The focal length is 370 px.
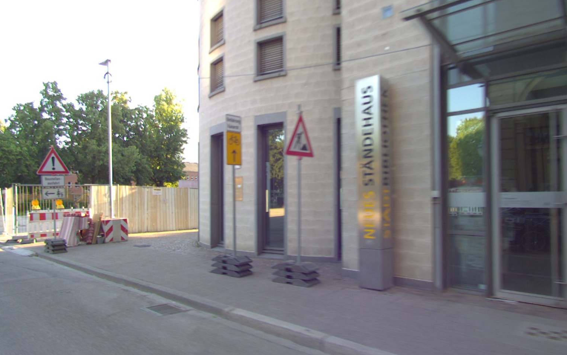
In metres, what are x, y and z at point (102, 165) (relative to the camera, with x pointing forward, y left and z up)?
(47.91, 23.78, 1.46)

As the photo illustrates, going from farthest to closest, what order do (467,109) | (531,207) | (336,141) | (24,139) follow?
(24,139), (336,141), (467,109), (531,207)

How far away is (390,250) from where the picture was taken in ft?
19.3

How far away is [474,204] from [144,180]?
59.0 metres

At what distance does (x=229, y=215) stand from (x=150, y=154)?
66570 millimetres

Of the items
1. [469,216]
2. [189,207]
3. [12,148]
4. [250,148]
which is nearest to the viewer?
[469,216]

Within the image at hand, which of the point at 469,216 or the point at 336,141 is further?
the point at 336,141

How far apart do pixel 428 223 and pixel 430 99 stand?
1842 mm

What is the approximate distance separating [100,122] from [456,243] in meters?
48.2

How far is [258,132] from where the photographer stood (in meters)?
8.90

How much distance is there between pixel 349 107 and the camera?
6.74 m

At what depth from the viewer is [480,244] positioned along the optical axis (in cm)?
578

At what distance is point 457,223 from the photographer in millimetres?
5825

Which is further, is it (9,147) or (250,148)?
(9,147)

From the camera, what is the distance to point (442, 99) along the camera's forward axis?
578 centimetres

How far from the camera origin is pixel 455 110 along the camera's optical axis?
5.80 metres

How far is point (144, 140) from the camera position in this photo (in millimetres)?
61441

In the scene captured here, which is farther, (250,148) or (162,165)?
(162,165)

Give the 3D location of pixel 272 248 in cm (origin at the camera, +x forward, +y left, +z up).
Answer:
(874, 26, -164)

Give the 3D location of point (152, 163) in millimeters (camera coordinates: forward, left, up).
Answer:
(69013, 24668, 2478)

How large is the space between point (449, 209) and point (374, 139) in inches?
61.1

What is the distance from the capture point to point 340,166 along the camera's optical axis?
8.23 m

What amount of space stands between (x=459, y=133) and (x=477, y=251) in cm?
191
